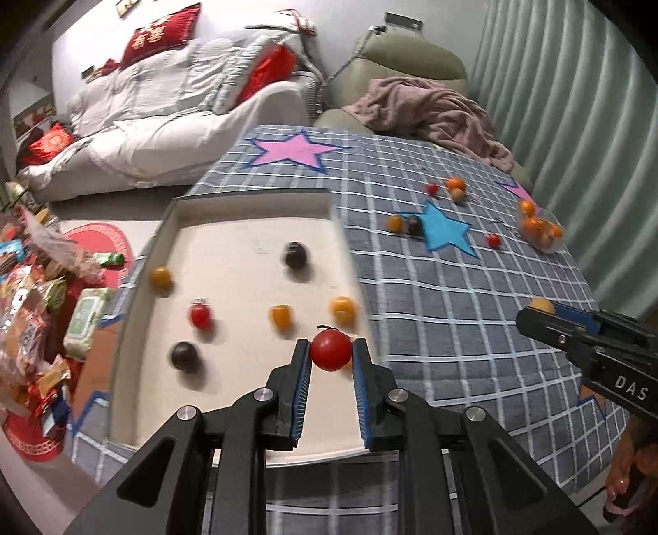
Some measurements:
**Question:** Is the sofa at pixel x=164, y=124 nearer to the point the photo was taken from than the surface at x=298, y=68?
**Answer:** yes

**Question:** How far do you reckon the white tray at pixel x=255, y=205 is from the sofa at pixel x=164, y=124? Measure in millimeters.
**Answer:** 1148 mm

**Question:** The white tray at pixel x=255, y=205 is further than the surface at x=295, y=248 by how much? Measure in millimeters.
**Answer:** 55 mm

**Question:** From where this photo was taken, how far away is the red cherry tomato at pixel x=331, y=350? Measure in millimeters.
**Answer:** 111 mm

